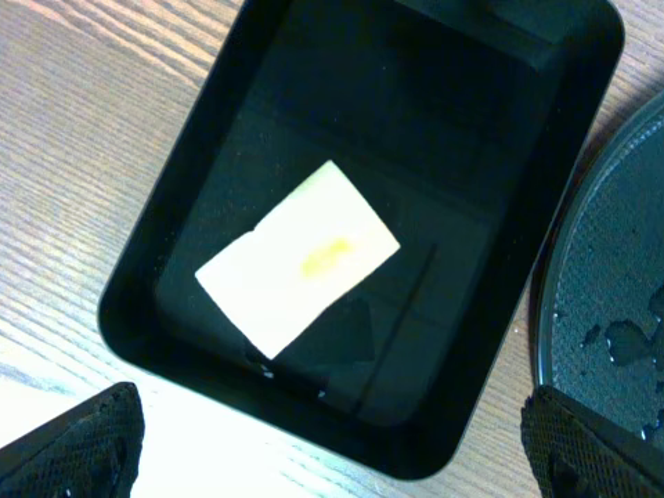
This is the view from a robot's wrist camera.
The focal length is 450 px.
Given the sponge seen at (x=299, y=259) and the rectangular tray seen at (x=552, y=112), return the one farther from the camera. The rectangular tray.
Depth estimate for point (x=502, y=303), please. 0.240 meters.
the depth at point (x=421, y=375)? 0.259 meters.
Is point (x=44, y=22) less than 0.39 meters from the camera? Yep.
Tell which is farther away: point (x=607, y=210) or point (x=273, y=314). Point (x=607, y=210).
For this image, determine the depth of point (x=354, y=356). 0.257 meters.
Compute the norm of the vector from point (x=502, y=303) to the rectangular tray seen at (x=552, y=112). 0.122 meters.
